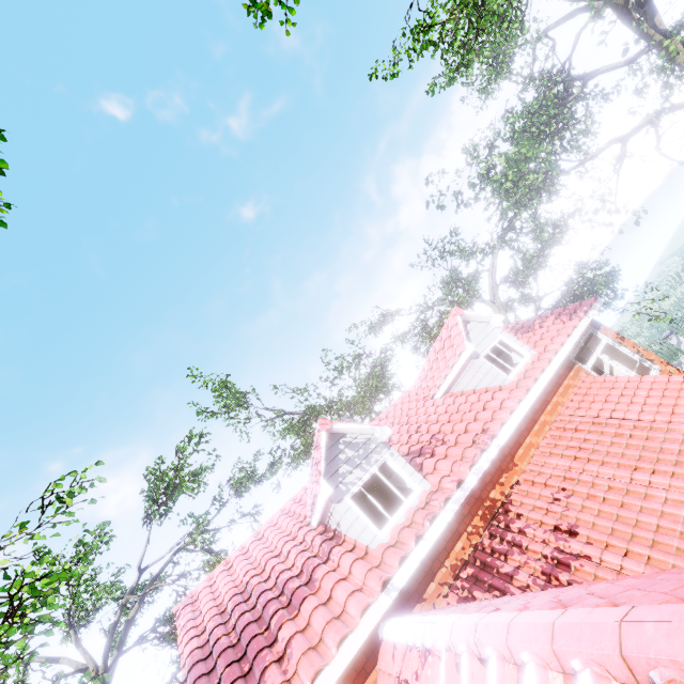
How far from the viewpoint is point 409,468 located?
26.4 feet

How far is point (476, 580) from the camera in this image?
21.8 feet

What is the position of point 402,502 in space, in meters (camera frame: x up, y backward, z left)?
(-7.91, -16.81, -2.97)

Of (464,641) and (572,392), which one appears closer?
(464,641)

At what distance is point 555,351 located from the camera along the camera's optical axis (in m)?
10.1

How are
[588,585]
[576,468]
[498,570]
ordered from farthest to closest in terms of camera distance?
[576,468] > [498,570] > [588,585]

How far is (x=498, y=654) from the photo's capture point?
8.77ft

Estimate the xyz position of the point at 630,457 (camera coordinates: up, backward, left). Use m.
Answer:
(-2.52, -7.43, -6.26)

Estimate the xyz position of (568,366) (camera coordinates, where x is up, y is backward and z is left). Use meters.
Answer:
(-0.76, -10.81, -7.15)

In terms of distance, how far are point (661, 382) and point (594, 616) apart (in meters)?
9.79

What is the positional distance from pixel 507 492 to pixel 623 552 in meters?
2.34

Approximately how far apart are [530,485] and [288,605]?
5924 mm

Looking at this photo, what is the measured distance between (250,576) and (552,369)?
984cm

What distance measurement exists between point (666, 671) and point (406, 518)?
6246 mm

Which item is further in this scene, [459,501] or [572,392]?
[572,392]

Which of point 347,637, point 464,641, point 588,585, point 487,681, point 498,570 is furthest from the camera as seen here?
point 498,570

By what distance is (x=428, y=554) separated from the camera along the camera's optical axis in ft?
22.9

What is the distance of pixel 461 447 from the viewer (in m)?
8.41

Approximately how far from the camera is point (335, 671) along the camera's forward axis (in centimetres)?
527

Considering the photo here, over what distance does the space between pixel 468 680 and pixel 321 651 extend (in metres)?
3.62

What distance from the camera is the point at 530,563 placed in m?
6.36

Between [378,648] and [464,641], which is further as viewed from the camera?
[378,648]

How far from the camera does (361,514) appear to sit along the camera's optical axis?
729 centimetres
